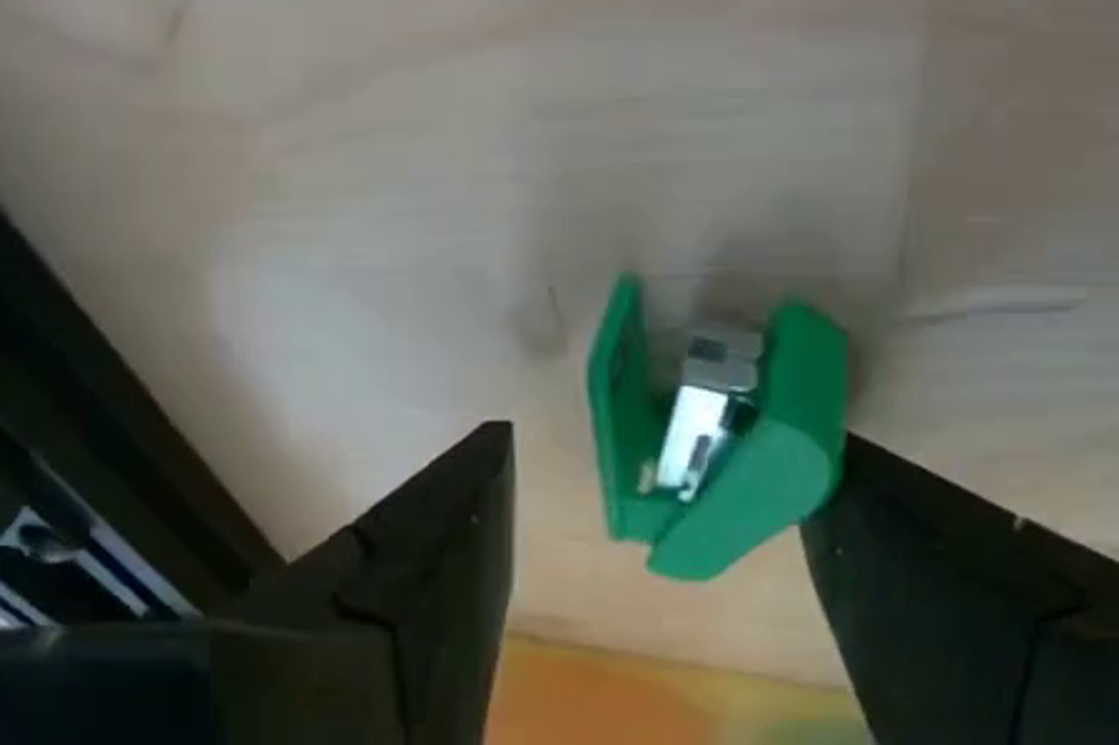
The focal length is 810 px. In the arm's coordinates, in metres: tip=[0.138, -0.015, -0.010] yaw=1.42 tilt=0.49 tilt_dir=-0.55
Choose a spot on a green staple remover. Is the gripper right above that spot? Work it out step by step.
Green staple remover: pixel (714, 434)
Spot straight below the gripper: (649, 446)
Offset right in the picture ≈ 0.007 m
Offset up in the picture ≈ 0.018 m
Picture right, in the arm's axes = (cos(yaw), sin(yaw)) = (cos(1.42), sin(1.42)) = (0.150, 0.989)
Picture up, in the arm's axes = (-sin(yaw), cos(yaw)) = (-0.989, 0.150)
Move = offset right × picture right + offset up × picture up = 0.007 × (0.150, 0.989) + 0.018 × (-0.989, 0.150) = (-0.017, 0.010) m
Target = tip + move = (0.138, -0.015) + (-0.017, 0.010) = (0.121, -0.005) m
Length of the move = √((-0.017)² + 0.010²) = 0.01972 m
Lined up (within 0.02 m)? 0.01972 < 0.02, so yes
